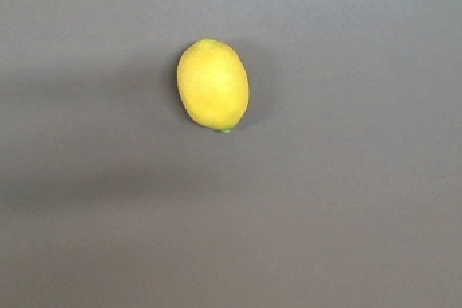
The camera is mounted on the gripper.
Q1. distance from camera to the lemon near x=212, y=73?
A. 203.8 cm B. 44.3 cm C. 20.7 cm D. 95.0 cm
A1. B

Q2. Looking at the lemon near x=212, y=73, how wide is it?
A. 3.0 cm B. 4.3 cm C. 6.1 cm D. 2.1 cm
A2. C

